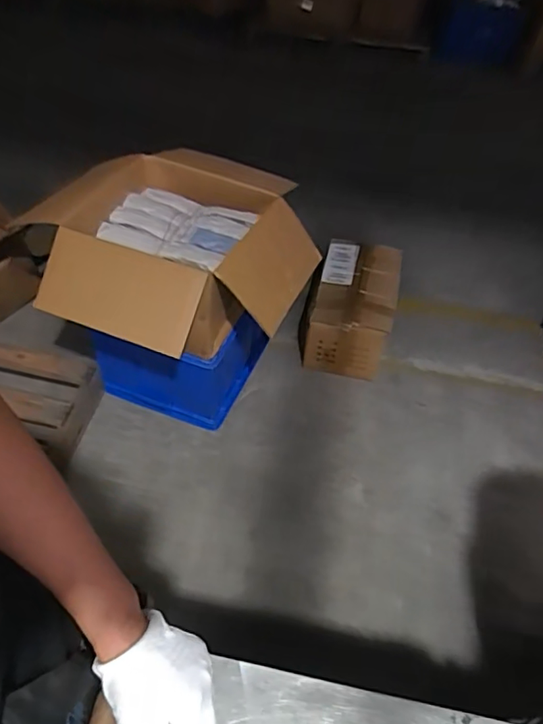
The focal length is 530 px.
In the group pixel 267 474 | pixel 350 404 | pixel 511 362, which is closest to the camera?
pixel 267 474

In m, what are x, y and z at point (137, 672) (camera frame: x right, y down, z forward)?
(-0.106, 0.244, 0.374)

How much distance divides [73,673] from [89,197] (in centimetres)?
135.4

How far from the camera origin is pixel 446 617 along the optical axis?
1336mm

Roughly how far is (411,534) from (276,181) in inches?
43.08

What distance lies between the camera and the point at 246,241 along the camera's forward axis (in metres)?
1.495

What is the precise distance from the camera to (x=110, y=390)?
1699 mm

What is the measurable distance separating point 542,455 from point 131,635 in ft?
5.395

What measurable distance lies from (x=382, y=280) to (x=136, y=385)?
89.2 cm

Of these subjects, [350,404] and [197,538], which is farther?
[350,404]

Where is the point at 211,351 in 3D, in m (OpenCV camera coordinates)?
(-0.162, -0.014, 1.411)

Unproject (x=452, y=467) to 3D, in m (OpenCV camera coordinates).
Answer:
(0.558, 0.340, 1.635)

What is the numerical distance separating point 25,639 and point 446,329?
1.856 m

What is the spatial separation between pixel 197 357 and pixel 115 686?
1.100m

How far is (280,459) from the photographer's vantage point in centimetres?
162.9

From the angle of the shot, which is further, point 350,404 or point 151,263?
point 350,404

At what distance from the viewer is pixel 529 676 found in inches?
47.84

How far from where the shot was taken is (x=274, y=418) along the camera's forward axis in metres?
1.721

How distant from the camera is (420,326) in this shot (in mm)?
1976

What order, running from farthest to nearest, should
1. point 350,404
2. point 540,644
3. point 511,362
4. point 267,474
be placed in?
point 511,362, point 350,404, point 267,474, point 540,644

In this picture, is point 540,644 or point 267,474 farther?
point 267,474

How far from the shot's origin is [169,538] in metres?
1.429

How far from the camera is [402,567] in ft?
4.703
